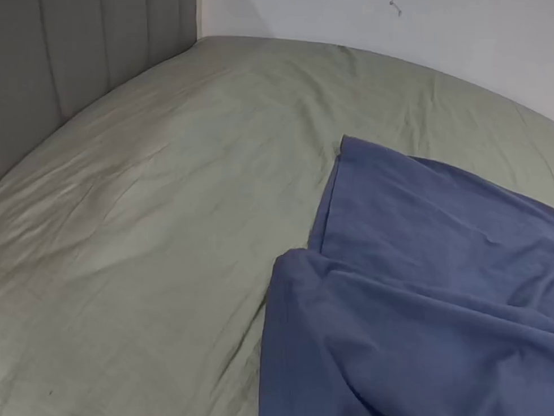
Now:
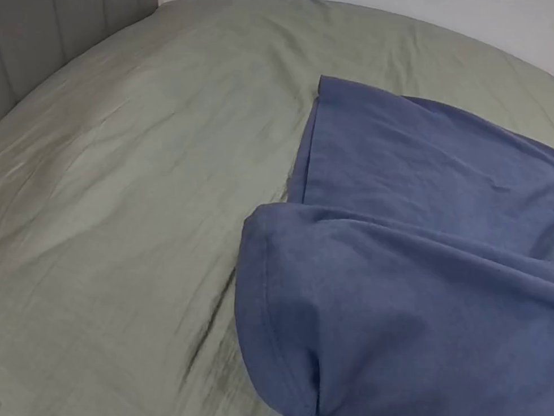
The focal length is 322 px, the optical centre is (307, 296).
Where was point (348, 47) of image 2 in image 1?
[370, 104]
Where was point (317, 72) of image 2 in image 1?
[340, 130]
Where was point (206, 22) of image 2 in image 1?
[242, 66]
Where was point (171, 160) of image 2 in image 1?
[212, 204]
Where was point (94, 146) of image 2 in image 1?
[142, 181]
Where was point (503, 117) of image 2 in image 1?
[506, 175]
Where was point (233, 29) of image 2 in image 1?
[267, 77]
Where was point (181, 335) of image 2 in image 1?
[216, 351]
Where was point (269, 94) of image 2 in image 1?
[297, 150]
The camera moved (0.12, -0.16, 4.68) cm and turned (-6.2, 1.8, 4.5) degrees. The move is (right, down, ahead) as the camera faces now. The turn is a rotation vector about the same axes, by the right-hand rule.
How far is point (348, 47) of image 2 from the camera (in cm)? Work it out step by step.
In image 1: (370, 104)
Lens distortion: too large to triangulate
Depth by eye ≈ 40.2 cm
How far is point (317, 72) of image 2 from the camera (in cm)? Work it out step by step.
In image 1: (340, 130)
Lens distortion: too large to triangulate
Depth by eye ≈ 33.2 cm
